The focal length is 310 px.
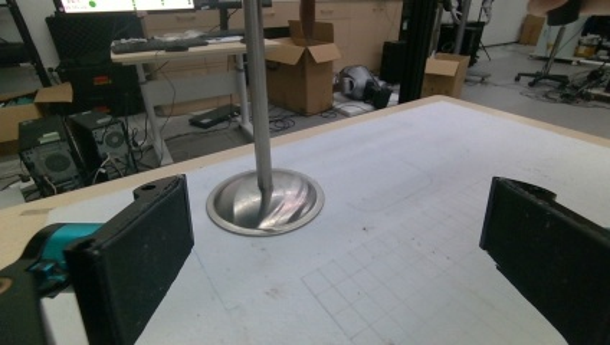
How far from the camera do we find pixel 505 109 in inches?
102.44

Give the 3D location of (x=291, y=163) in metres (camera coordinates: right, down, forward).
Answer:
(-0.022, -0.015, 0.493)

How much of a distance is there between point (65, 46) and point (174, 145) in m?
1.297

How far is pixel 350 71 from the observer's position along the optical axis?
2.677 meters

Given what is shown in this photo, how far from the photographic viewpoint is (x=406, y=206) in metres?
0.392

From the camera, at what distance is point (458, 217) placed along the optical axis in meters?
0.371

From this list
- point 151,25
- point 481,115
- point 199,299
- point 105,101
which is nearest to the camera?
point 199,299

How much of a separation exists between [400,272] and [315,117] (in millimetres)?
2166

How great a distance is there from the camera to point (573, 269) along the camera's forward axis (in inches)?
2.40

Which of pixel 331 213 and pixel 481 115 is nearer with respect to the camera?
pixel 331 213

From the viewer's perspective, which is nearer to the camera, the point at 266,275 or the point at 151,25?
the point at 266,275

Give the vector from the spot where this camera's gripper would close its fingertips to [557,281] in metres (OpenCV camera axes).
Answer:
(0.043, 0.015, -0.049)

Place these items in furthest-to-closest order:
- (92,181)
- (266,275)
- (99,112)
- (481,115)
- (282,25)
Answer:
(282,25), (99,112), (92,181), (481,115), (266,275)

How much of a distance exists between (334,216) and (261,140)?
125 mm

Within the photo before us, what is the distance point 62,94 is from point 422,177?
2.552 m

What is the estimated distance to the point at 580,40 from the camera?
364.9 cm

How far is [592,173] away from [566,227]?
544 mm

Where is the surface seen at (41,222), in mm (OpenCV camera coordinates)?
(-328, 62, 385)

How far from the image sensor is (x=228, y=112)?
239.9 cm

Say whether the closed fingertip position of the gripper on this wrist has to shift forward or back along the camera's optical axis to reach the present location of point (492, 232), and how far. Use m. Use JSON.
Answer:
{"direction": "back", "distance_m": 0.030}

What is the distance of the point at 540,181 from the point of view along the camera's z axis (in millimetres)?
438

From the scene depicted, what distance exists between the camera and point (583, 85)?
2947mm

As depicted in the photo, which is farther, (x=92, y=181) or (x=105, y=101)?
(x=105, y=101)

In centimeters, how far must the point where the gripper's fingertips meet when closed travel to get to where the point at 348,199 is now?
29.8

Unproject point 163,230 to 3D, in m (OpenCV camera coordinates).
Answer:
(-0.034, 0.014, 0.075)

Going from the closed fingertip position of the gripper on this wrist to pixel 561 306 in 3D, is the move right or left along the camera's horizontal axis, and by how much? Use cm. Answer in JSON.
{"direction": "right", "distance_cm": 4.3}

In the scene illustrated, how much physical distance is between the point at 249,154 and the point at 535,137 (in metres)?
0.522
